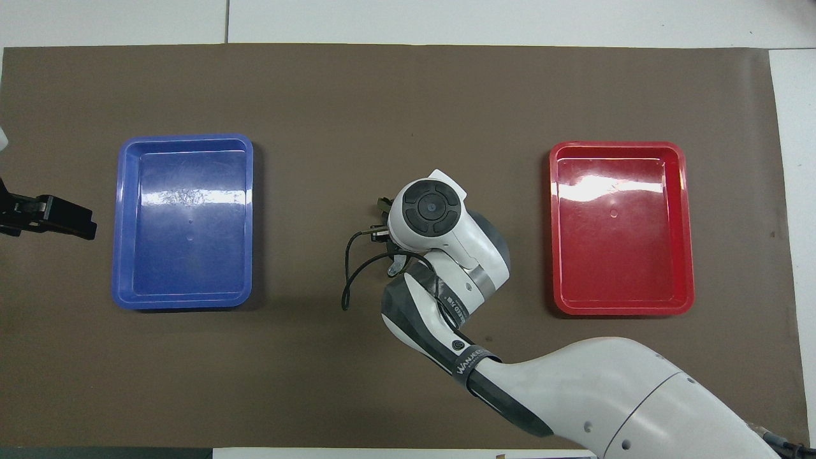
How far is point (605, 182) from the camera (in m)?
0.872
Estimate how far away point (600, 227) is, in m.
0.851
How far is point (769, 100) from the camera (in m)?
0.886
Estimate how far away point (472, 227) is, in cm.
52.1
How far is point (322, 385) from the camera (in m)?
0.821
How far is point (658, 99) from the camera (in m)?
0.886
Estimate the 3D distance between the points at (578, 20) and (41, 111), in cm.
112.2
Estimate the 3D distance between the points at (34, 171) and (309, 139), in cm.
55.7
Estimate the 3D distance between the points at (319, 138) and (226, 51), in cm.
27.1
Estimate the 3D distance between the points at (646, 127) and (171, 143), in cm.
94.6
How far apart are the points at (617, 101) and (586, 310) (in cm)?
42.7
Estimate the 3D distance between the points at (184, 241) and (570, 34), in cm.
88.5
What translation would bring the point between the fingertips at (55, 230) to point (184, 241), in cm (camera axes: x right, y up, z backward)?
-0.3, -2.2, -31.5
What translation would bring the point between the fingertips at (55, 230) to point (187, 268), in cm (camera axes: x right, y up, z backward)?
0.4, -7.5, -31.1
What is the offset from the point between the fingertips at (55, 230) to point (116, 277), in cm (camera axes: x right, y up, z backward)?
-11.6, -8.9, -28.7
